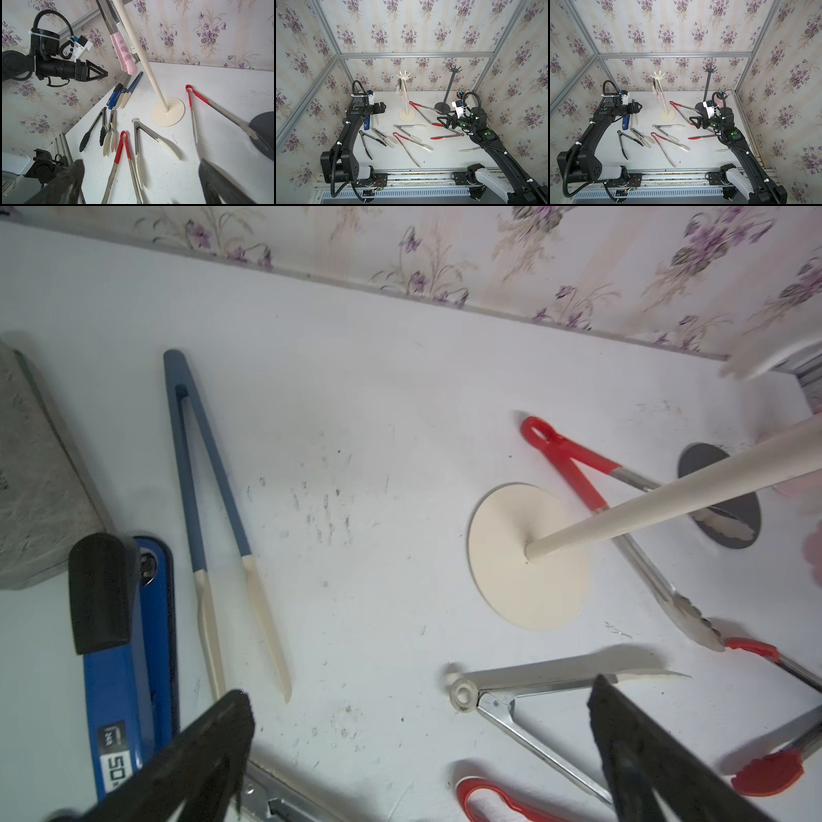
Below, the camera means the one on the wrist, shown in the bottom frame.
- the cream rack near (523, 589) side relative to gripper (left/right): right
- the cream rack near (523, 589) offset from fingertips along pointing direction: 20.5 cm
